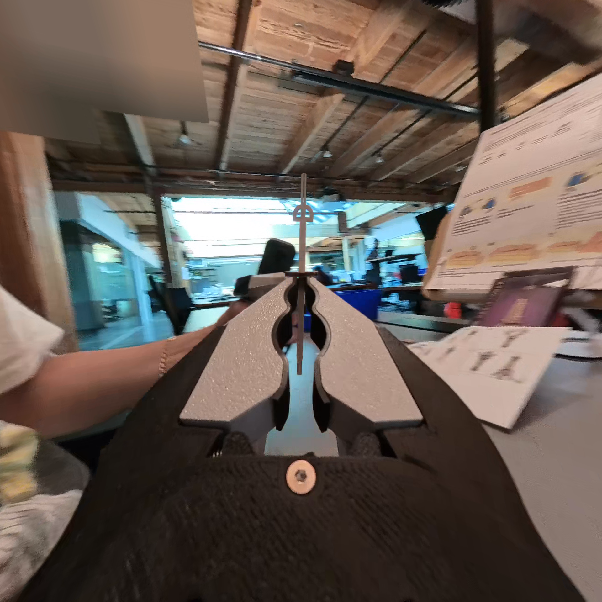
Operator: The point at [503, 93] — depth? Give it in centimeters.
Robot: Somewhere near 363.7 cm.
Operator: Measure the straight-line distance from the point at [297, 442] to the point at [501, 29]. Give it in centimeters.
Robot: Straight line: 309.2 cm.
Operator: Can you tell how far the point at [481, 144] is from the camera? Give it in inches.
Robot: The camera is 24.3 in from the point at [481, 144].
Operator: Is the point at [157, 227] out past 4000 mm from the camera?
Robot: yes
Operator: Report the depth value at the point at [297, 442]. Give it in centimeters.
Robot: It's 24.2 cm away.
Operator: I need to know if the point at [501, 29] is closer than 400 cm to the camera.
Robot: yes
